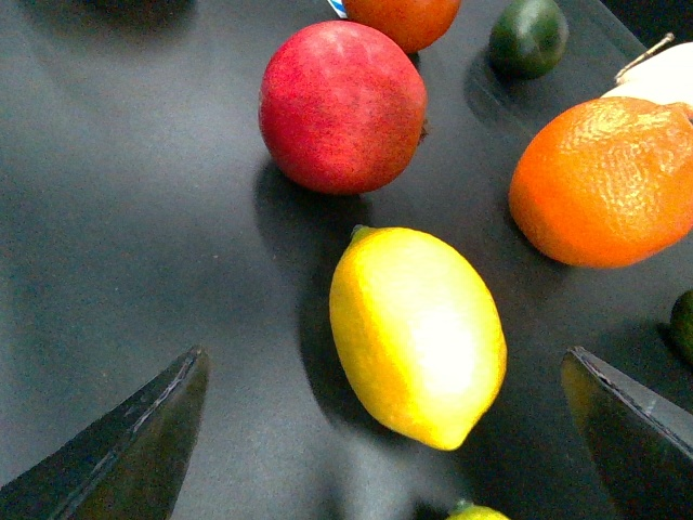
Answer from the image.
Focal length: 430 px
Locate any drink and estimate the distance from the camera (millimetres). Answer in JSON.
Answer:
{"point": null, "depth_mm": null}
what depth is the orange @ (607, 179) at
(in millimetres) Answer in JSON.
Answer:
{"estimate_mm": 206}
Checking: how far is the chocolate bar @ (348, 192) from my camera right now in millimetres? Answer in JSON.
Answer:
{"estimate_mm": null}
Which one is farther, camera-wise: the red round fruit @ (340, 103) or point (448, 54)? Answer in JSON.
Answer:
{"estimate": "point (448, 54)"}
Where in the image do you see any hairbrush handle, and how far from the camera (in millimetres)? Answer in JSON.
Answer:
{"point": null, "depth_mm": null}
